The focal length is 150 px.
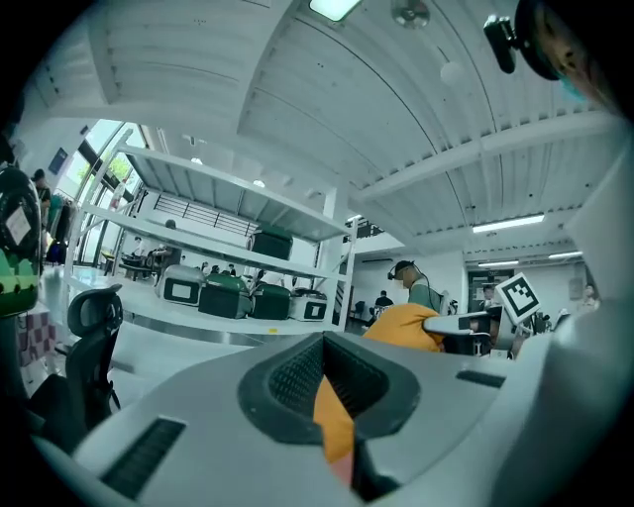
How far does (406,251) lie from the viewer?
3.979m

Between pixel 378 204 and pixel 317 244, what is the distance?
1473 mm

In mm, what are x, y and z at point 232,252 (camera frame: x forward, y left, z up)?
(764, 486, 16)

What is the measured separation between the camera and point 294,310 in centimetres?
113.9

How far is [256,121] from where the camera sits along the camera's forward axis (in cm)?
124.4

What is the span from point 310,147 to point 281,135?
0.368 metres

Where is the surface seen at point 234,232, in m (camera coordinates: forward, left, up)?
(5.837, 3.637, 0.972)

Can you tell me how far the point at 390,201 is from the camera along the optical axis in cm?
232.4

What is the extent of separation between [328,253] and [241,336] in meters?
2.474

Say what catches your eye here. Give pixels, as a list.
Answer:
- pillow [403, 324]

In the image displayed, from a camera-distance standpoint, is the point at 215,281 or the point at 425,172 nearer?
the point at 215,281

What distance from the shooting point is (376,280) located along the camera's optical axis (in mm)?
4954

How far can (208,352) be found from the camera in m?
0.930

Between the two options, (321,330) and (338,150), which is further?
(338,150)

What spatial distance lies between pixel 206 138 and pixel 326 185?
5.051 ft

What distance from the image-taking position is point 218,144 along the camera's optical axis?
118.9 cm

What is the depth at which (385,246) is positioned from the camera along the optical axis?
12.678 feet

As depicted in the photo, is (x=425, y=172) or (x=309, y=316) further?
(x=425, y=172)
